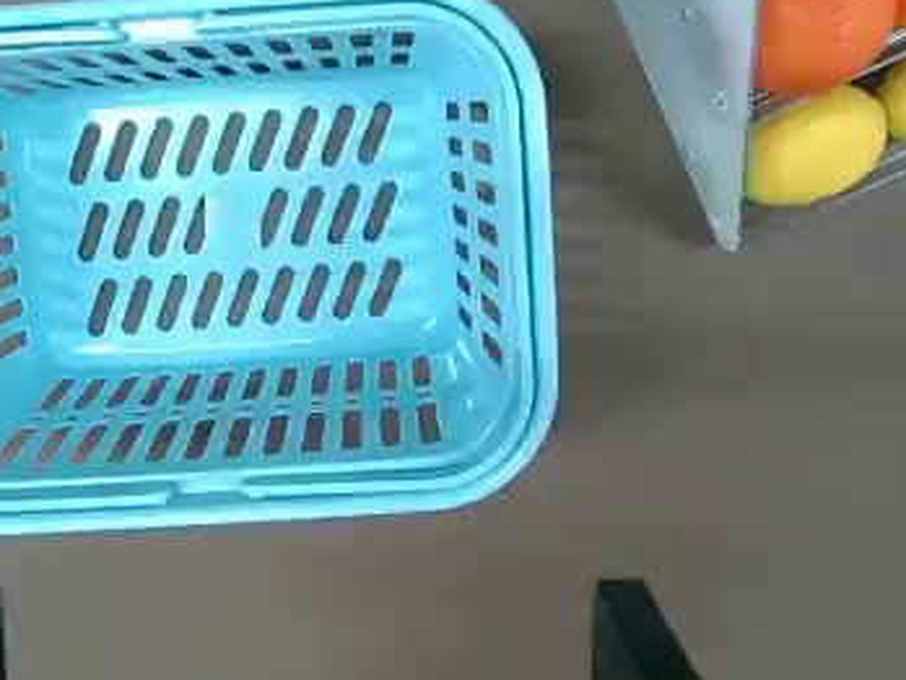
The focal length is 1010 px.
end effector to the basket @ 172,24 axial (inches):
11.3
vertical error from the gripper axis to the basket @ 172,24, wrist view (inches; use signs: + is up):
4.7
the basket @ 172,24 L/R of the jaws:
left
